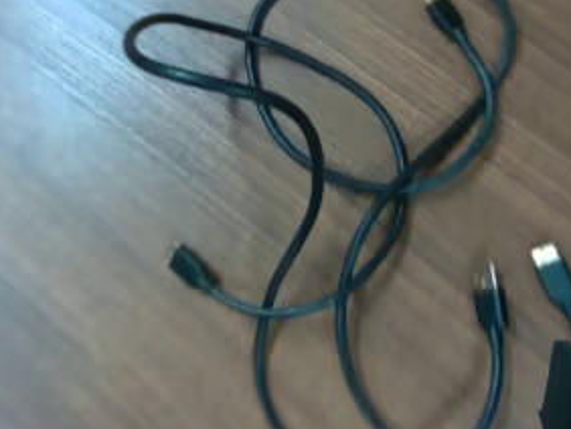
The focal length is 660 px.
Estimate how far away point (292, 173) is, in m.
0.367
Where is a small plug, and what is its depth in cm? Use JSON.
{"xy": [444, 15], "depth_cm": 36.4}
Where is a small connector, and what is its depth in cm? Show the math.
Position in the image: (488, 296)
Edge pixels: (491, 264), (491, 330)
Apparent size = 330 − 264 = 66 px
Real size ≈ 3.4 cm
Depth = focal length × real size / apparent size = 660 × 3.4 / 66 = 34.0 cm
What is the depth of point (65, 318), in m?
0.364
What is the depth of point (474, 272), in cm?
34.4
